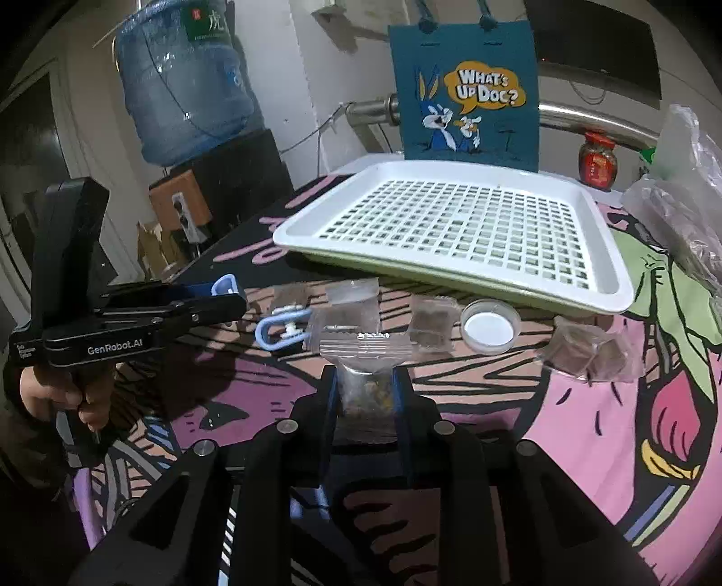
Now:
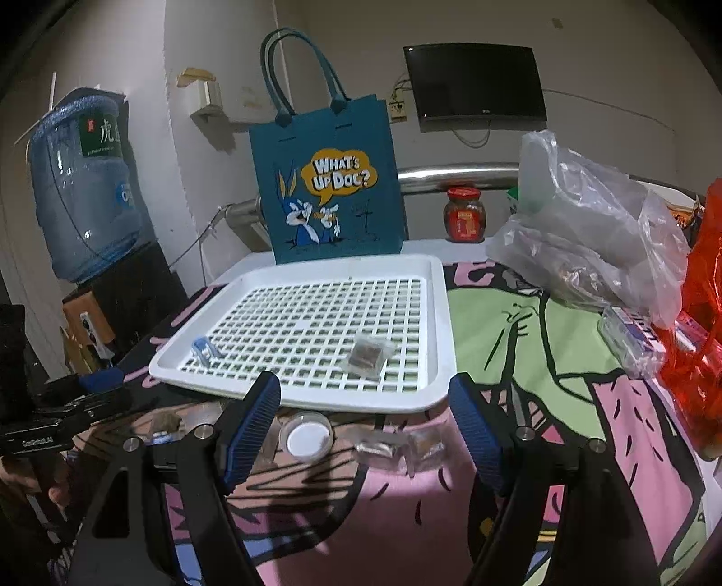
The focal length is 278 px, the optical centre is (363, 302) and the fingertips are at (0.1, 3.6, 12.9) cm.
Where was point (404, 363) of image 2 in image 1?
[575, 273]
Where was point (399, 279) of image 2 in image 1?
[548, 199]
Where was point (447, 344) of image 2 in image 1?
[620, 262]
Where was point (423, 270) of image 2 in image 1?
[572, 196]
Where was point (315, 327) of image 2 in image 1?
[476, 221]
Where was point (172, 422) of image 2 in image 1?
[303, 297]
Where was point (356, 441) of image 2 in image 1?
[564, 330]
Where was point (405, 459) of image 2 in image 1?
[589, 364]
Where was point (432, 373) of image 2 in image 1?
[603, 286]
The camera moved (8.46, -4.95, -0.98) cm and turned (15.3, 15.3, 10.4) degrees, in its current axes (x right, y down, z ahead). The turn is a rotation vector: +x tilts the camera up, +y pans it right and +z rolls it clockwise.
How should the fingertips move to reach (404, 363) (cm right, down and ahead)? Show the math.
In image 1: (575, 273)
Lens distortion: too large to triangulate
Depth ≈ 23.5 cm
Right of the camera ≈ 3.6 cm
Down from the camera ≈ 5.3 cm
Offset = (right, down, depth) − fingertips = (3.6, 5.3, 23.5) − (0.1, 3.6, 12.9) = (3.5, 1.7, 10.6) cm
If I closed now, would that point be between the fingertips? no
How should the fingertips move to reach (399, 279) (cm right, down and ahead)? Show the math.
In image 1: (548, 199)
Lens distortion: too large to triangulate
Depth ≈ 37.6 cm
Right of the camera = (x − centre x) × depth / focal length = (399 − 363) × 37.6 / 278 = 4.9 cm
Down from the camera = (y − centre y) × depth / focal length = (279 − 302) × 37.6 / 278 = -3.1 cm
Offset = (right, down, depth) − fingertips = (4.9, -3.1, 37.6) − (0.1, 3.6, 12.9) = (4.8, -6.7, 24.7) cm
If I closed now, would that point be between the fingertips? no
